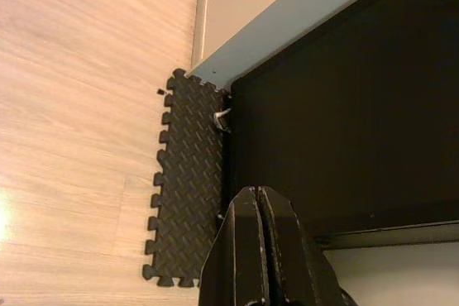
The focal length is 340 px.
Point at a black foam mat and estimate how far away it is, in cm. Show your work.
Position in the image: (187, 190)
Edges: (177, 284), (196, 77)
Apparent size = √((196 − 177)² + (284 − 77)²) = 208 px
Real size ≈ 56.5 cm
Distance = focal length × real size / apparent size = 340 × 56.5 / 208 = 92.4 cm
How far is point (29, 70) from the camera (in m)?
0.721
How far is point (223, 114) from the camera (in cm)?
95.6
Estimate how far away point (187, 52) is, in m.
0.999
